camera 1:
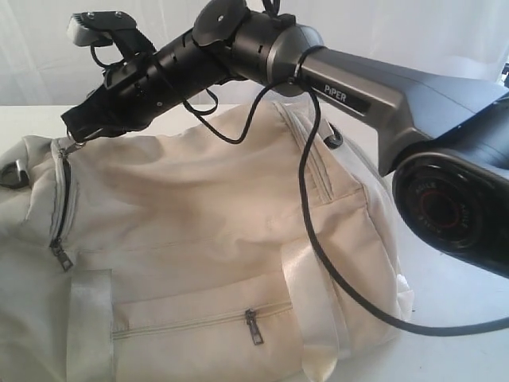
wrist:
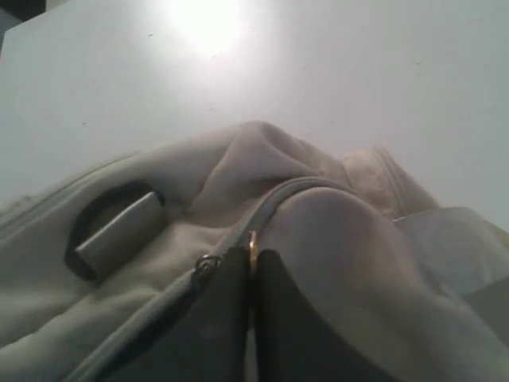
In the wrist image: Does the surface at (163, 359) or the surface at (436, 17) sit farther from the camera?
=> The surface at (436, 17).
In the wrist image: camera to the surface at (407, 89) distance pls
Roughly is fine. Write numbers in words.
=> Forty-one centimetres.
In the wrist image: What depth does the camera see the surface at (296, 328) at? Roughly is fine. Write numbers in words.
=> Eight centimetres.
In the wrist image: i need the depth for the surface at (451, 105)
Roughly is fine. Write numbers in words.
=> Thirty-eight centimetres.
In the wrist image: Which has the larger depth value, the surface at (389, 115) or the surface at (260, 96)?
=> The surface at (260, 96).
